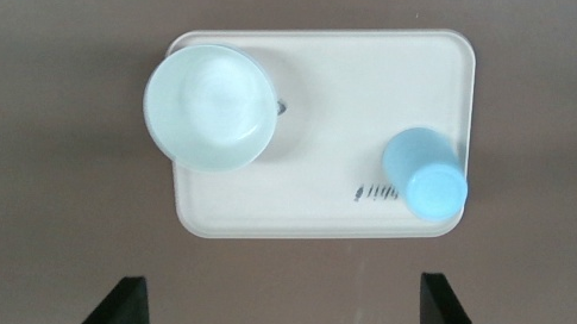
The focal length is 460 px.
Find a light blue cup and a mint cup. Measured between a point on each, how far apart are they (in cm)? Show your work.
Light blue cup: at (421, 163), depth: about 41.2 cm
Mint cup: at (209, 100), depth: about 45.1 cm
Difference in the image plane: about 20.6 cm
Depth difference = 45.1 - 41.2 = 3.9 cm
Distance = sqrt(difference in the image plane^2 + depth difference^2) = sqrt(20.6^2 + 3.9^2) = 21.0 cm
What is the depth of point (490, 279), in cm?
52.3
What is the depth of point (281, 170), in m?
0.49
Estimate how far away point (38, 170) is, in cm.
48.9
